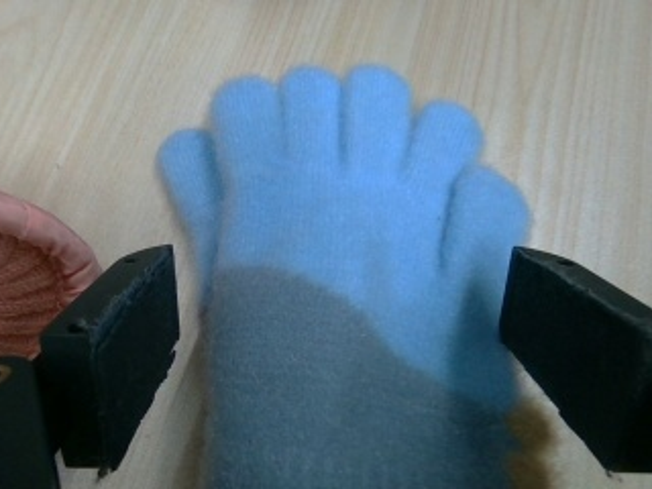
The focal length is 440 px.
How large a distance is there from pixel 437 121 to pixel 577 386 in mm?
89

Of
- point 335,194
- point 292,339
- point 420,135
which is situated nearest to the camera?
point 292,339

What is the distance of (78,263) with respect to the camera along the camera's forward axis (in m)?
0.09

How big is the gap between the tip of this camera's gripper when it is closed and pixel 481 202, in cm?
4.2

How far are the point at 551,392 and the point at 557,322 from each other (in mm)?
14

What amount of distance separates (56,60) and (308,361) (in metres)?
0.13

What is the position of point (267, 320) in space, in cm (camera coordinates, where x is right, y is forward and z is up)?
(-1.2, 9.4, -1.6)

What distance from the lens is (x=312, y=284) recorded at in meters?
0.10

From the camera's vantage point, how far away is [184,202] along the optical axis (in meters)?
0.12

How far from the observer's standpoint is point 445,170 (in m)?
0.13

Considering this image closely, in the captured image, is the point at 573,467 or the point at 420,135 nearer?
the point at 573,467

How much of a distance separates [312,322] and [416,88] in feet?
0.30

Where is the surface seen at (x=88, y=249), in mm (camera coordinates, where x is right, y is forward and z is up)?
(-50, 90, -1)

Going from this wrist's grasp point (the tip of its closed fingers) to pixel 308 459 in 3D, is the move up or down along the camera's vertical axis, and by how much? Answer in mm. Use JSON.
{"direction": "down", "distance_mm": 33}

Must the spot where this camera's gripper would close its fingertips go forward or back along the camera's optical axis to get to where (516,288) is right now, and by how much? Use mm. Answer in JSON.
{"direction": "back", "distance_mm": 20}

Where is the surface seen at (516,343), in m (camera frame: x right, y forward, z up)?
(0.040, 0.094, -0.021)

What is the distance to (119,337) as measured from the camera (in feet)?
0.21

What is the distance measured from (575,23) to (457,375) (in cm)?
13.9

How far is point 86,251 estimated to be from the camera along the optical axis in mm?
89

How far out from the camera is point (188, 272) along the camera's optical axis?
0.346 ft

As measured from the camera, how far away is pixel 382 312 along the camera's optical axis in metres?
0.10

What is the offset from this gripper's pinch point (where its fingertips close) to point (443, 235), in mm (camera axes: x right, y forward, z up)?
(26, 0, 10)

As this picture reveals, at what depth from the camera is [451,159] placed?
0.14m

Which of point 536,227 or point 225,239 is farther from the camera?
point 536,227

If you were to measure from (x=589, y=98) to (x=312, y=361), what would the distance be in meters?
0.13

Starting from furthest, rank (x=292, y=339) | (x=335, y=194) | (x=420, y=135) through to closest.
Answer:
(x=420, y=135), (x=335, y=194), (x=292, y=339)

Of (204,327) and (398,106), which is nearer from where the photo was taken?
(204,327)
